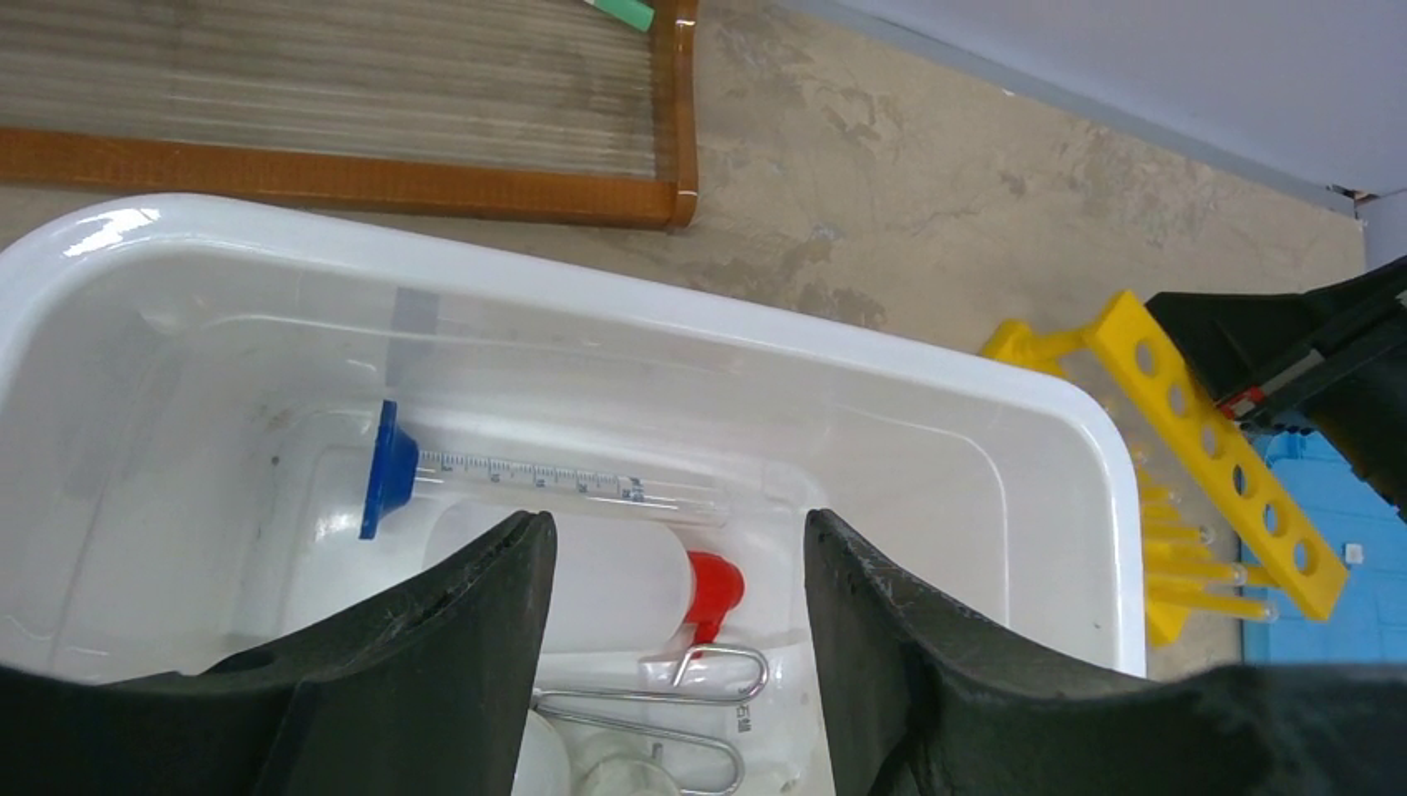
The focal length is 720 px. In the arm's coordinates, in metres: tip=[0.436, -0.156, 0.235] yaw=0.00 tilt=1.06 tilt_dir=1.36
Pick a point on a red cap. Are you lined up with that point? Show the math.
Red cap: pixel (715, 572)
Spot straight below the gripper: (535, 529)
Error right in the picture ≈ 0.083 m
Error up in the picture ≈ -0.020 m
Picture right, in the arm's axes = (cos(yaw), sin(yaw)) = (cos(0.00), sin(0.00)) = (1.000, 0.000)
Picture up, in the arm's axes = (-sin(yaw), cos(yaw)) = (0.000, 1.000)
Move = error right × picture right + error up × picture up = 0.083 × (1.000, 0.000) + (-0.020) × (0.000, 1.000) = (0.083, -0.020) m
Goal = tip + move = (0.436, -0.156) + (0.083, -0.020) = (0.519, -0.176) m
Distance to move = √(0.083² + (-0.020)²) = 0.085 m
Lined up (within 0.02 m)? 0.085 ≥ 0.02, so no
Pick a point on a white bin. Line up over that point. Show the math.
White bin: pixel (218, 324)
Spot straight below the gripper: (535, 529)
Error right in the picture ≈ -0.108 m
Error up in the picture ≈ 0.054 m
Picture right, in the arm's axes = (cos(yaw), sin(yaw)) = (cos(0.00), sin(0.00)) = (1.000, 0.000)
Picture up, in the arm's axes = (-sin(yaw), cos(yaw)) = (0.000, 1.000)
Move = error right × picture right + error up × picture up = -0.108 × (1.000, 0.000) + 0.054 × (0.000, 1.000) = (-0.108, 0.054) m
Goal = tip + move = (0.436, -0.156) + (-0.108, 0.054) = (0.328, -0.102) m
Distance to move = √((-0.108)² + 0.054²) = 0.121 m
Lined up to begin with (within 0.02 m)? 0.121 ≥ 0.02, so no
